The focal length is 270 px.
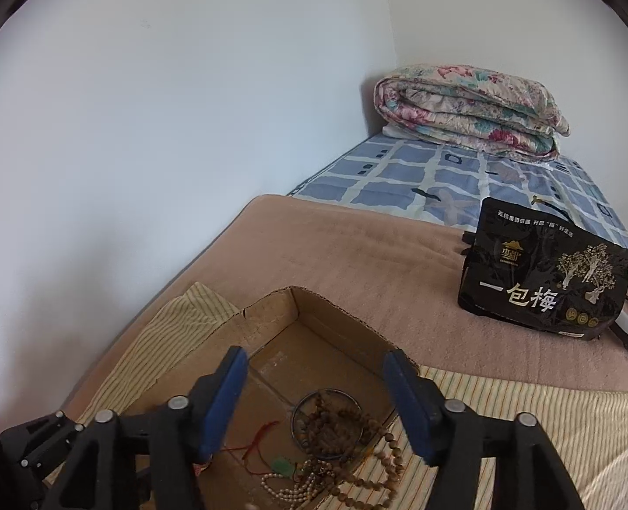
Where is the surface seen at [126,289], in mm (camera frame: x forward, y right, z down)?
(353, -300, 48)

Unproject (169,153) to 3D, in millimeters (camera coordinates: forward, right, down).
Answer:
(368, -231, -168)

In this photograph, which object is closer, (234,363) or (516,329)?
(234,363)

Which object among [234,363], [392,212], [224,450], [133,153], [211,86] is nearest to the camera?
[234,363]

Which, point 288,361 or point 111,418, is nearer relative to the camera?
point 111,418

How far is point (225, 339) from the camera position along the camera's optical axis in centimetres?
25.0

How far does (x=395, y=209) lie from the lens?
0.508m

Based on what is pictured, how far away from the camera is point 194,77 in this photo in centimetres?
35.4

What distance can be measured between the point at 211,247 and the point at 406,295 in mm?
343

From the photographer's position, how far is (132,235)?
348 millimetres

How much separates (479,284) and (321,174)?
1.795 feet

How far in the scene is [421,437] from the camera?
2.64 inches

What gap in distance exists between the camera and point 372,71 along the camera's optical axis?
90.3 cm

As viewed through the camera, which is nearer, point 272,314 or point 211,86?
point 272,314

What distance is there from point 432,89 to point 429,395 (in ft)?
3.234

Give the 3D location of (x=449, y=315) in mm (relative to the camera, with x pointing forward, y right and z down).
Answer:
(296, 167, 72)

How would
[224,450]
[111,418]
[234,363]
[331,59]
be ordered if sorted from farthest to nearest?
[331,59]
[224,450]
[234,363]
[111,418]

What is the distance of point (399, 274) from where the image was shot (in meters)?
0.364

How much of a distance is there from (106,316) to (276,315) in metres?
0.290

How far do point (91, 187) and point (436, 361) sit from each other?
0.488 meters

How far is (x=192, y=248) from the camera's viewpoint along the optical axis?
45.8 centimetres

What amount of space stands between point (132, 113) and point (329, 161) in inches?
23.70

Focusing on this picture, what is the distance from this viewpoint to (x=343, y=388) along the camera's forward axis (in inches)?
9.42
